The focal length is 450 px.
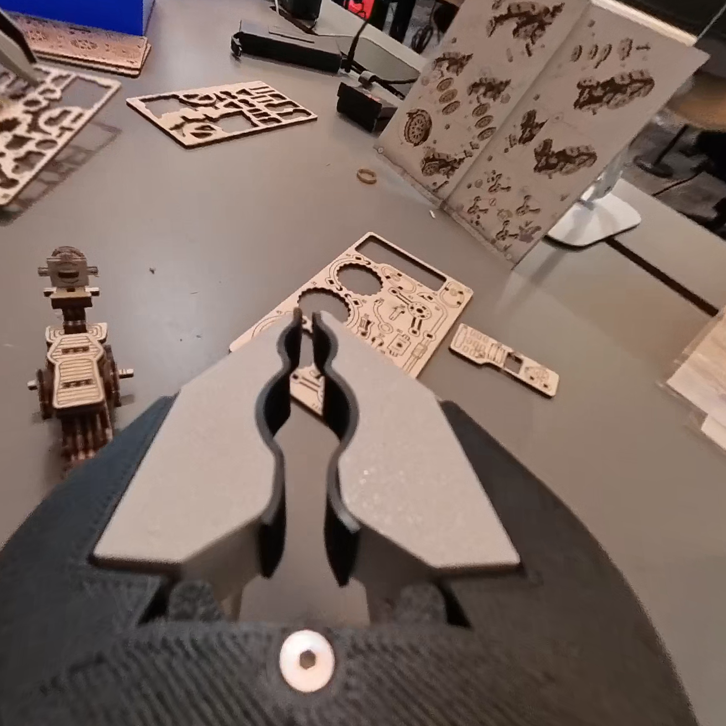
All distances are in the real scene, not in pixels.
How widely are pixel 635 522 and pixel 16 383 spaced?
0.306m

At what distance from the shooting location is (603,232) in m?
0.456

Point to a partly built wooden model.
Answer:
(74, 362)

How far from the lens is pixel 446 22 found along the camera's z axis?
76.26 inches

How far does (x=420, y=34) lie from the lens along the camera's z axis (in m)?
1.909

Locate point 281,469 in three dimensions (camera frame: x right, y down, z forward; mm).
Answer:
(-15, 19, 78)

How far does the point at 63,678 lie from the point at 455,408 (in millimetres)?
76

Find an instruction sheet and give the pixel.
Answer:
(526,109)

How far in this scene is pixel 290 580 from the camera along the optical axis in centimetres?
17.3

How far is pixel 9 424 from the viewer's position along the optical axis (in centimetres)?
17.2

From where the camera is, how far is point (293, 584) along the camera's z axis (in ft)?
0.567

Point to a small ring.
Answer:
(367, 175)

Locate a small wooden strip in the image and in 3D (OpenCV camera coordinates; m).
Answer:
(506,359), at (0.087, -0.002, 0.297)

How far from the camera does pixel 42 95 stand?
328mm

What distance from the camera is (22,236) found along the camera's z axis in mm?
238

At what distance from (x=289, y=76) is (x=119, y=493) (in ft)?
1.888

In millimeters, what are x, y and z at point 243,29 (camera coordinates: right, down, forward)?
(-149, -406, 518)
